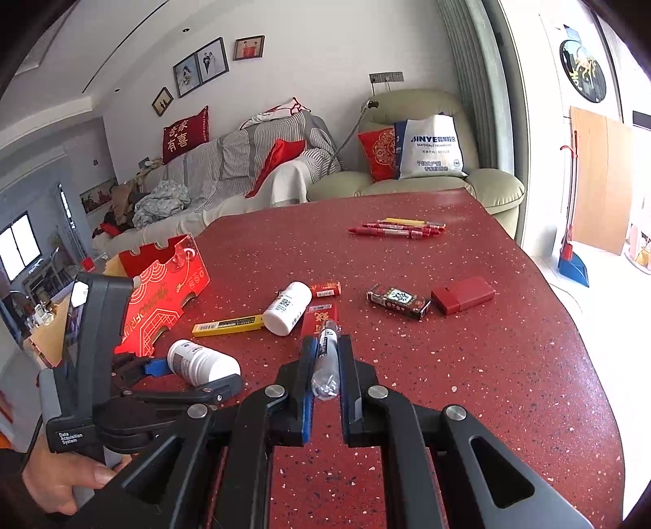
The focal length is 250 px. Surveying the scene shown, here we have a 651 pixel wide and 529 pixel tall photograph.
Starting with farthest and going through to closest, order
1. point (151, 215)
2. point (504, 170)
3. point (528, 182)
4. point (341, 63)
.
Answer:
1. point (151, 215)
2. point (341, 63)
3. point (504, 170)
4. point (528, 182)

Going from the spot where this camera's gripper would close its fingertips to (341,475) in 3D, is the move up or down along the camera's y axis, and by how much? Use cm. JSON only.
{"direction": "down", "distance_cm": 9.1}

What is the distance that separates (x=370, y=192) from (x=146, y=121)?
2.89 metres

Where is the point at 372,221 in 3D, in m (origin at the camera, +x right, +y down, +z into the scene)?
(0.088, -0.112, 0.477)

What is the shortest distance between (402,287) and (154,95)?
3245mm

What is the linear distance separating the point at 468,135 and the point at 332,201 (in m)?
1.21

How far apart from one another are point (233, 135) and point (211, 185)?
46.0 centimetres

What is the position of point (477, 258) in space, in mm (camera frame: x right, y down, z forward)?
(206, -28, 300)

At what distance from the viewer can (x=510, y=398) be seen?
0.449ft

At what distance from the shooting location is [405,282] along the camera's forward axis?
0.950ft

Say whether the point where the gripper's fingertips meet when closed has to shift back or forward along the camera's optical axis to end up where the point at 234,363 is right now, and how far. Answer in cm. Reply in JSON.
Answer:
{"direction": "forward", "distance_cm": 7.0}

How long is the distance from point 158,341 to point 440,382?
0.34 m

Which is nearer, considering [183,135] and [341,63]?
[341,63]

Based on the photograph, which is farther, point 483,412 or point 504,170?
point 504,170

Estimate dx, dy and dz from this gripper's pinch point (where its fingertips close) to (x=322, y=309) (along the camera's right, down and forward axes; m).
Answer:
(-0.006, -0.004, 0.133)

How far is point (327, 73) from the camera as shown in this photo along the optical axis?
4.869 feet

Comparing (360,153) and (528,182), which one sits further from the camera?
(360,153)

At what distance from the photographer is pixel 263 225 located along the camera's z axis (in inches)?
23.17

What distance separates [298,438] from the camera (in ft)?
0.20

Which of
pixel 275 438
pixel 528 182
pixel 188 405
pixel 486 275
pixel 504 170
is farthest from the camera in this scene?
pixel 504 170

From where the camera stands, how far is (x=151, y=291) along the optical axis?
264mm

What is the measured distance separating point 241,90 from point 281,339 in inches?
91.86

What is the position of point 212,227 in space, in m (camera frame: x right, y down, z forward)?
(-0.344, -0.153, 0.688)

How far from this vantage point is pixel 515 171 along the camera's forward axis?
1.01 meters

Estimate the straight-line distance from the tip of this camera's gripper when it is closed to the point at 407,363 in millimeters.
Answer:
100

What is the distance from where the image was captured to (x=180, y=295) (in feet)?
1.05

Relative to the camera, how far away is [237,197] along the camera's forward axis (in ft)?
4.49
